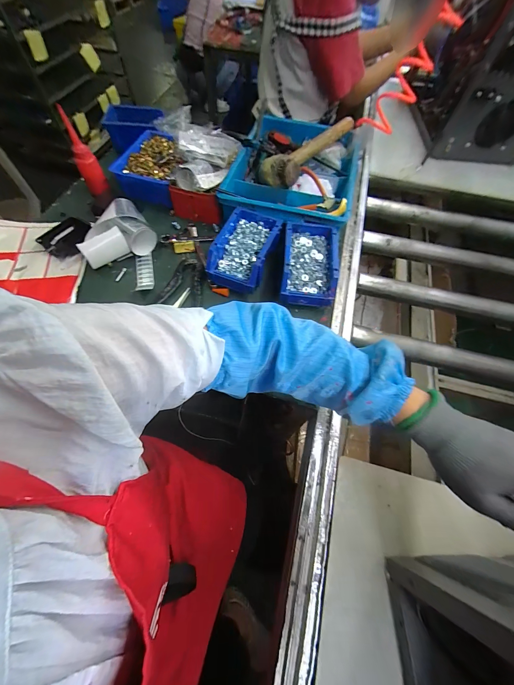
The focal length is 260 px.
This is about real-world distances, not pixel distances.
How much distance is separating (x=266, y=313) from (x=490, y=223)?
0.83 meters

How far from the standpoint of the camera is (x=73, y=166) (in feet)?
6.03

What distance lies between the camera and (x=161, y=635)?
0.44 meters

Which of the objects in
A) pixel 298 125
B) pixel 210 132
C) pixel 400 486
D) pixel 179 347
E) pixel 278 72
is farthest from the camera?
pixel 278 72

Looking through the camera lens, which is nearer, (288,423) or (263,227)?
(263,227)

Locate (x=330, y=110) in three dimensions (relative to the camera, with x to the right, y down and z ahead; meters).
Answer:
(0.261, -0.829, 0.918)

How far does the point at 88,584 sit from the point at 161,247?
0.56 metres

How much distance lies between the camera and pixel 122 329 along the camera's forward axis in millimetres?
191

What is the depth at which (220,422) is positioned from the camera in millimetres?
842

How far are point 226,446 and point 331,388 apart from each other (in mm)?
652

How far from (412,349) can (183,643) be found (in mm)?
678

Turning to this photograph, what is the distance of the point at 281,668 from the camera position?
0.999 feet

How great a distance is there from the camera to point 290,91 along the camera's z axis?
84.7cm

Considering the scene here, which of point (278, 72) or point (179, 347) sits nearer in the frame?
point (179, 347)

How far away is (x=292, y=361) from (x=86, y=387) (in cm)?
19.2

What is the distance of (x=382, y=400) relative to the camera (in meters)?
0.26

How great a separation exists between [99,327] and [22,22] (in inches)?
91.63

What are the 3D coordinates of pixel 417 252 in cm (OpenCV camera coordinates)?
(41.6, -23.4, 66.7)

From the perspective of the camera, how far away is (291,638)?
31.7cm

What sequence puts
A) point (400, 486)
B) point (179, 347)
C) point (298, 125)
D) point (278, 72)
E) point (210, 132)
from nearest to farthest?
point (179, 347) → point (400, 486) → point (210, 132) → point (298, 125) → point (278, 72)

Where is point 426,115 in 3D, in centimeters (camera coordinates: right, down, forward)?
(61.7, -82.5, 93.4)

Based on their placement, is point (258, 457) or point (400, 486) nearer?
point (400, 486)

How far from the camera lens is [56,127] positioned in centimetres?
161.5
